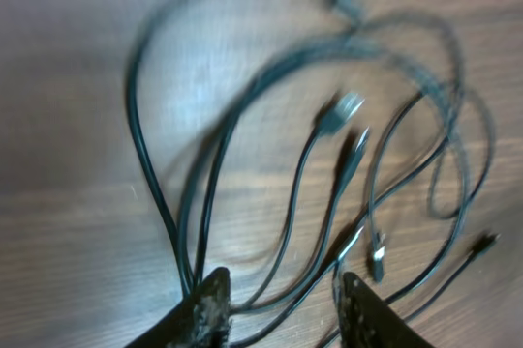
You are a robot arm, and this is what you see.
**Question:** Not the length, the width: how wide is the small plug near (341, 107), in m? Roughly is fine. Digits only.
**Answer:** 0.02

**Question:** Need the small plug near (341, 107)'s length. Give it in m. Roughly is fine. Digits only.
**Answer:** 0.04

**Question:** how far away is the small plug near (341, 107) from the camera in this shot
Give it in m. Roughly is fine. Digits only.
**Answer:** 0.22

